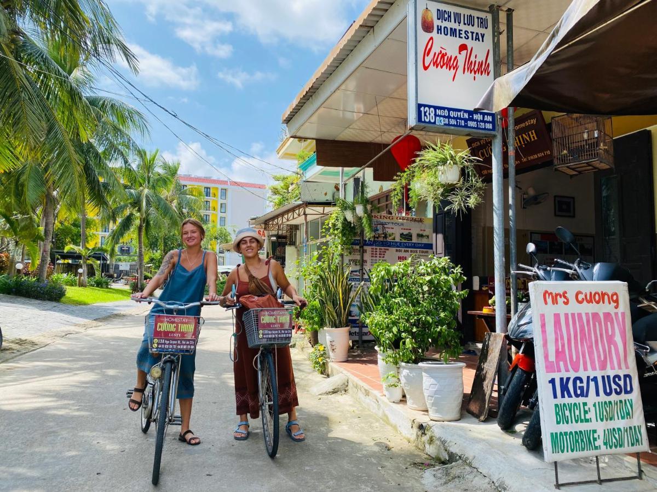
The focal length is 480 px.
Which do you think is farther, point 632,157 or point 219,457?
point 632,157

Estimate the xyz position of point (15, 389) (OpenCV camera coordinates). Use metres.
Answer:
(-3.75, 1.72, 5.80)

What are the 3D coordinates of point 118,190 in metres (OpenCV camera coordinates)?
(-7.75, -2.05, 17.89)

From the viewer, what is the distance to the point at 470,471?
3414mm

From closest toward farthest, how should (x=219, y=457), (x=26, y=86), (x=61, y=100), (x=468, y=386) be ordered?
(x=219, y=457), (x=468, y=386), (x=26, y=86), (x=61, y=100)

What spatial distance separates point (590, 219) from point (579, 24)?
25.6 feet

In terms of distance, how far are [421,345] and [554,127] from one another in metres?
3.30

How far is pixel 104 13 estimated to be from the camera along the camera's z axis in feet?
32.0

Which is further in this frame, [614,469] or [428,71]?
[428,71]

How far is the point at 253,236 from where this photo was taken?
14.2 ft

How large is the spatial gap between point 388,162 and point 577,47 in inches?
230

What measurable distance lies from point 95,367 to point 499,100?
6.88m

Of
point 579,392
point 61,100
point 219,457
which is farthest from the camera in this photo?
point 61,100

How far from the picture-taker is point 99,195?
652 inches

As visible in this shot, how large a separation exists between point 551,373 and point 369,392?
271cm

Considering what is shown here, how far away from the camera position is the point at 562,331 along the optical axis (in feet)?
9.73

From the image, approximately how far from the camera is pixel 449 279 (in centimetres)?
458

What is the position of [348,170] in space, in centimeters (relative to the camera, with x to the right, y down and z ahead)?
(61, -231, 1490)

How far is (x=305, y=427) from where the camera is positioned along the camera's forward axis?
15.1ft

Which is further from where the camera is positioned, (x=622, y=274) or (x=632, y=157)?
(x=632, y=157)

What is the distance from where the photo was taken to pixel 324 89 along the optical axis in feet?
22.8

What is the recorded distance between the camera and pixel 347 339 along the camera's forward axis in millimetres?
7258

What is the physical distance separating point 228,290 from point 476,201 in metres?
2.95
